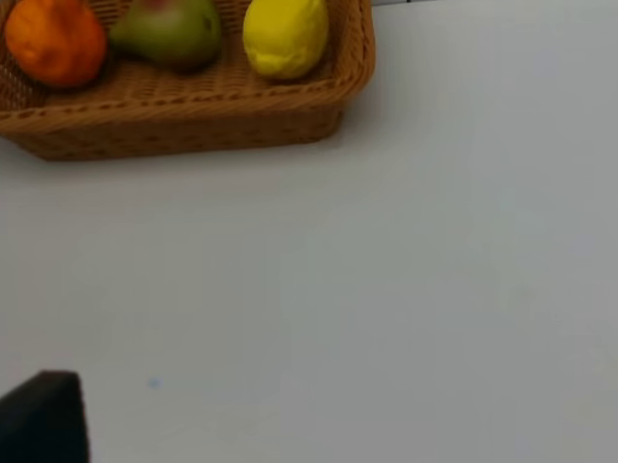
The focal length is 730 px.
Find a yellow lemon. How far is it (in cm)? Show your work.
Position in the image: (287, 29)
Endpoints: (243, 29), (329, 29)
Apparent size = 329 - 243 = 86 px
Physical size ≈ 6.8 cm
Distance from the camera = focal length * physical size / apparent size = 730 * 6.8 / 86 = 57.7 cm
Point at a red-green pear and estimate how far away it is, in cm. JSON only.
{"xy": [167, 24], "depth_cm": 55.7}
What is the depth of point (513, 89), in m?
0.58
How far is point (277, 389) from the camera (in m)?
0.42
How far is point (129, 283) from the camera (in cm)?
47.8
